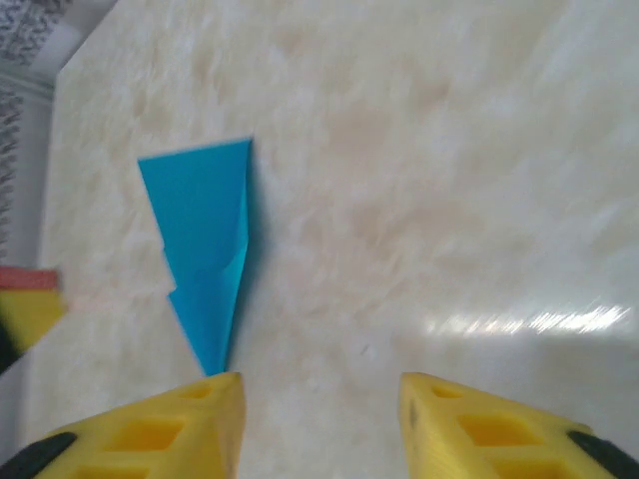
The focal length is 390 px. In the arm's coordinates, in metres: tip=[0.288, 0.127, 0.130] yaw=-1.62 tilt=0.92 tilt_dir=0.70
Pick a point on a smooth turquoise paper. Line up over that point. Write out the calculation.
Smooth turquoise paper: at (196, 189)
Where the gripper would land: (496, 352)
Offset right in the image ≈ -0.201 m
Offset up in the image ≈ 0.112 m
Image right, in the arm's axes = (cos(yaw), sin(yaw)) = (cos(-1.62), sin(-1.62)) = (-0.049, -0.999)
Image up, in the arm's axes = (-sin(yaw), cos(yaw)) = (0.999, -0.049)
Move = offset right × image right + offset up × image up = -0.201 × (-0.049, -0.999) + 0.112 × (0.999, -0.049) = (0.122, 0.195) m
New position = tip + move = (0.288, 0.127) + (0.122, 0.195) = (0.410, 0.322) m
Length of the move = √(0.122² + 0.195²) = 0.230 m
Lined up to begin with (within 0.02 m)? 0.230 ≥ 0.02, so no
